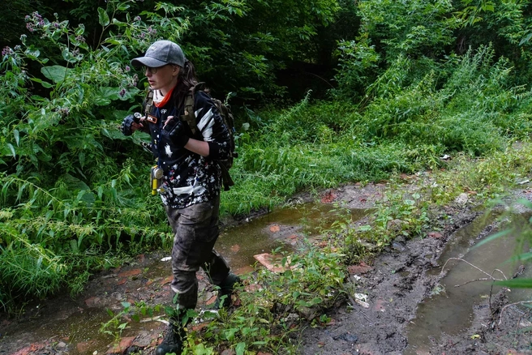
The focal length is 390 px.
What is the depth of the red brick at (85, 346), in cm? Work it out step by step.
Opposite edges: (76, 350), (95, 350)
Real size: about 13.5 cm
Apparent size = 95 - 76 = 19 px
Distance from the camera = focal length * real size / apparent size = 390 * 13.5 / 19 = 277.1 cm
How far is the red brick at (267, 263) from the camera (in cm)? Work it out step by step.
Opposite edges: (255, 260), (284, 267)
Real size: about 28.6 cm
Apparent size = sqrt((284 - 255)^2 + (267 - 260)^2) = 30 px
Distance from the camera = focal length * real size / apparent size = 390 * 28.6 / 30 = 371.8 cm
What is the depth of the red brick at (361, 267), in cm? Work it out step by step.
Opposite edges: (349, 273), (371, 266)
Real size: about 19.6 cm
Apparent size = sqrt((371 - 349)^2 + (273 - 266)^2) = 23 px
Distance from the camera = focal length * real size / apparent size = 390 * 19.6 / 23 = 332.3 cm
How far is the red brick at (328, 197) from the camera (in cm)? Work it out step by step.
Opposite edges: (321, 197), (336, 196)
Real size: about 20.5 cm
Apparent size = sqrt((336 - 321)^2 + (197 - 196)^2) = 15 px
Distance from the camera = focal length * real size / apparent size = 390 * 20.5 / 15 = 533.0 cm
